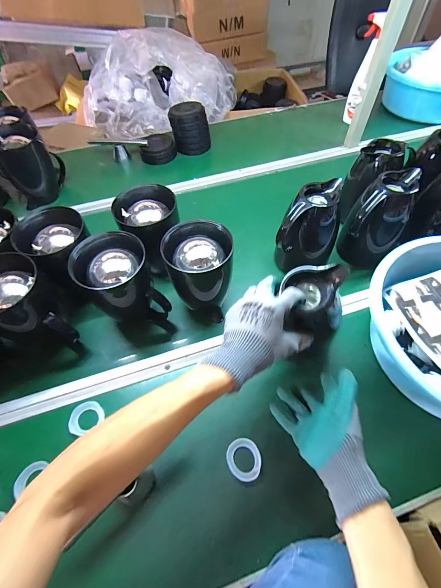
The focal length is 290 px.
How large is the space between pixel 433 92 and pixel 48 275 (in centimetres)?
140.6

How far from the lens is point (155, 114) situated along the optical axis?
1453 mm

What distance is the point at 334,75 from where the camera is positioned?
163.3 cm

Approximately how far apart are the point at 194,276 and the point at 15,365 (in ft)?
1.50

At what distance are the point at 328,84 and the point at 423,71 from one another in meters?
0.73

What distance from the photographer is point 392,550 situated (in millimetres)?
281

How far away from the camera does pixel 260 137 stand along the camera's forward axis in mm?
1035

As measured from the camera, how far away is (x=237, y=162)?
1082 millimetres

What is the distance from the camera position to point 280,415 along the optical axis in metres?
0.46

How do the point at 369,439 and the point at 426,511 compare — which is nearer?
the point at 426,511

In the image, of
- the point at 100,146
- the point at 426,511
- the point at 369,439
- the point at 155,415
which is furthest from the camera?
the point at 100,146

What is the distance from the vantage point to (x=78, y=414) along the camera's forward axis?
1.712 feet

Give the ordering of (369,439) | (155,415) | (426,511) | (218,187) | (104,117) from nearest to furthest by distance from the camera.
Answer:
(155,415) < (426,511) < (369,439) < (218,187) < (104,117)

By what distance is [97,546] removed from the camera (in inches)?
16.73

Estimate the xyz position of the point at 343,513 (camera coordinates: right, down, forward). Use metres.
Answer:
(0.137, 0.246, 0.321)

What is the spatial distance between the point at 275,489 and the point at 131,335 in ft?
1.31

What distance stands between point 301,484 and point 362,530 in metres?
0.18

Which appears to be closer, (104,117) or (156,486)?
(156,486)

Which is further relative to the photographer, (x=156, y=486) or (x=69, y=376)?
(x=69, y=376)

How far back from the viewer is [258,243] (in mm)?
924

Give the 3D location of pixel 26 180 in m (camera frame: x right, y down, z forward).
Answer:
(-0.537, -0.313, 0.795)

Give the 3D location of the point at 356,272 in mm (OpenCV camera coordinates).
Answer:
(330, -53, 699)

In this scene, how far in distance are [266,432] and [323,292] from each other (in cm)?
27.2
